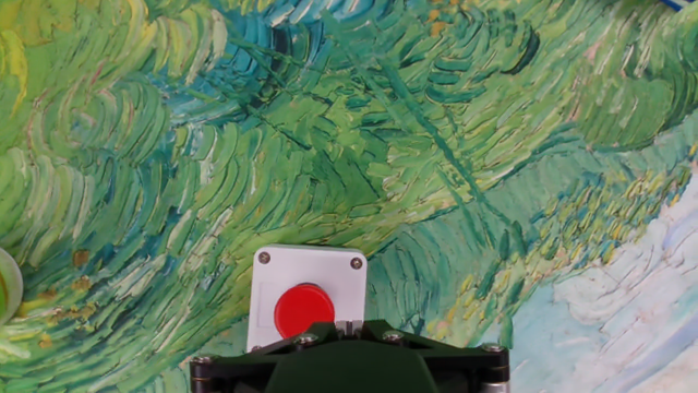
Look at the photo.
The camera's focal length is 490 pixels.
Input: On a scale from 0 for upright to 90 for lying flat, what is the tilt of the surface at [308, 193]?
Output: 90°
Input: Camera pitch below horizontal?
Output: 88°
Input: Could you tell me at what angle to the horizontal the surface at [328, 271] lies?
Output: 4°
